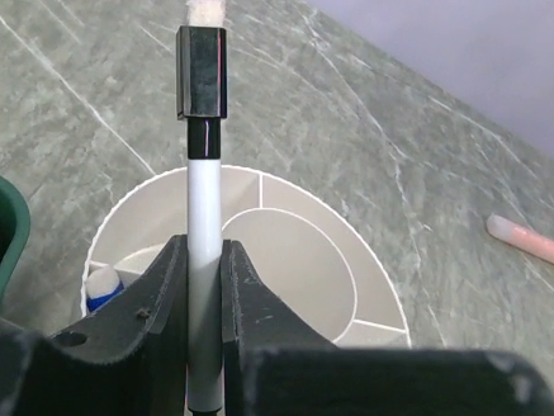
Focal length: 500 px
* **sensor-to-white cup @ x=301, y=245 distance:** 220 mm
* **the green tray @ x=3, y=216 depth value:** 201 mm
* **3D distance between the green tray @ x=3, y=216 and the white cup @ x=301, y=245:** 129 mm
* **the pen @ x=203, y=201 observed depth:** 125 mm
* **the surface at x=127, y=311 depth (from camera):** 88 mm
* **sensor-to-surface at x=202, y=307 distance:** 127 mm
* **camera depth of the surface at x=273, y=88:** 478 mm
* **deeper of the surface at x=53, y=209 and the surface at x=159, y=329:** the surface at x=53, y=209
